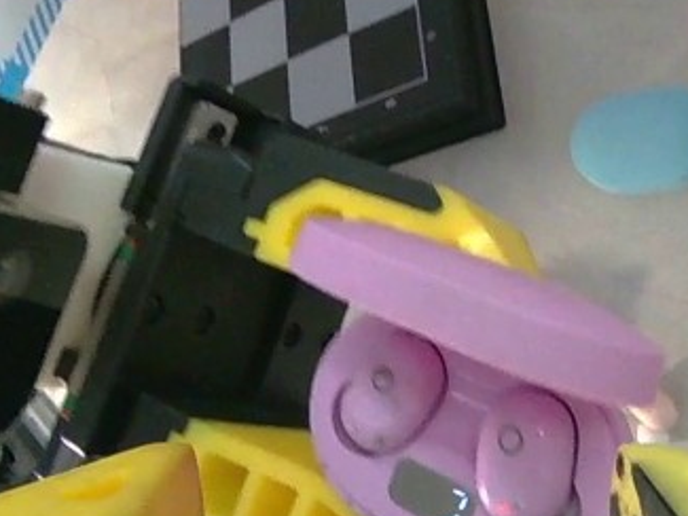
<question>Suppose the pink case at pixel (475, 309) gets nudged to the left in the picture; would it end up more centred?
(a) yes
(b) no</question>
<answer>a</answer>
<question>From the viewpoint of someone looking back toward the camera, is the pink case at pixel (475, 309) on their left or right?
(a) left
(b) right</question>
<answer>a</answer>
